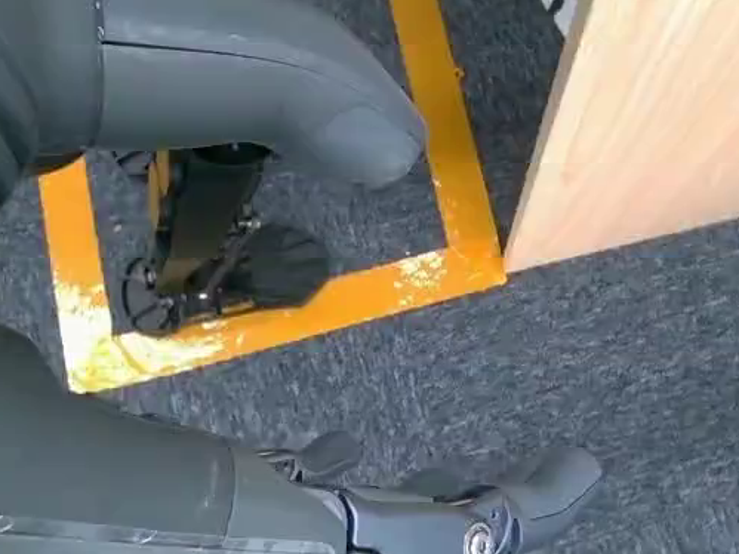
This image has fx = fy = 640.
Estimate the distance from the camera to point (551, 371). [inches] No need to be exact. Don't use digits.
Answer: Twenty-nine inches.
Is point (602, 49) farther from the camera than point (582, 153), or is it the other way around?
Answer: Point (582, 153).
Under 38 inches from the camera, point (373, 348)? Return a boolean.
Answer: True
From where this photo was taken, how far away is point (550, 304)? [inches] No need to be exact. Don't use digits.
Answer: Twenty-nine inches.
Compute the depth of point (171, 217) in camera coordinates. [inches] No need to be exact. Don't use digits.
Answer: Twenty-one inches.
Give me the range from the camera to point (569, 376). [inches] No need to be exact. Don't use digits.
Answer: Twenty-eight inches.
